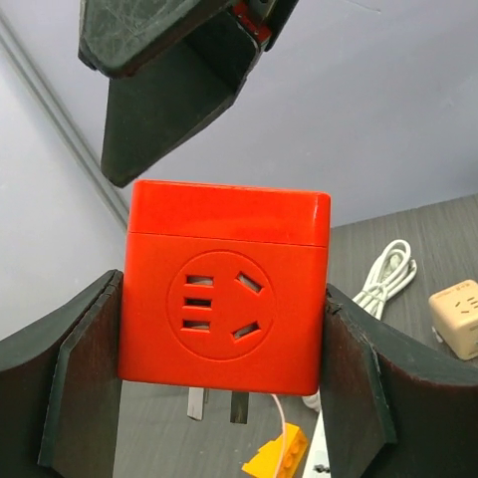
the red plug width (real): 6cm.
